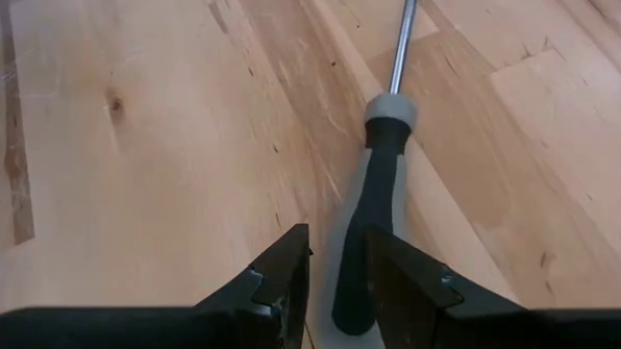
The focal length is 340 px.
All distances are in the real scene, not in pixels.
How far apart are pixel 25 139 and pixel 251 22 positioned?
5.35 inches

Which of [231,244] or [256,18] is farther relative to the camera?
[256,18]

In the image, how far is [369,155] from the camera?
0.143 m

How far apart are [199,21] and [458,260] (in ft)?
0.607

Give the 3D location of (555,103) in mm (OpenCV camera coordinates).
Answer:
(113, -33, 155)

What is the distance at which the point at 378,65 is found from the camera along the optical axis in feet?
0.565

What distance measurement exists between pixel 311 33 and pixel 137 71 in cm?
9.8

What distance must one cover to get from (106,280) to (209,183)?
60 millimetres

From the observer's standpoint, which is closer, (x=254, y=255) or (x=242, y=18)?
(x=254, y=255)

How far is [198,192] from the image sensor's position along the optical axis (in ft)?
0.512

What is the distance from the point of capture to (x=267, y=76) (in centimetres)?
17.6

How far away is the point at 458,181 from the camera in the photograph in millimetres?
146

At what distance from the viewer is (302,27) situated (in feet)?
0.610

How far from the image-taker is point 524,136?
0.151m

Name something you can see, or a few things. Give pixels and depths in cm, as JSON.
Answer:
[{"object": "dark-handled screwdriver", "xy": [373, 198], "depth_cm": 13.2}]

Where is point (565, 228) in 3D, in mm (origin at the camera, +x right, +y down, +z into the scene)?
(103, 22, 135)

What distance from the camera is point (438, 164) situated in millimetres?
150
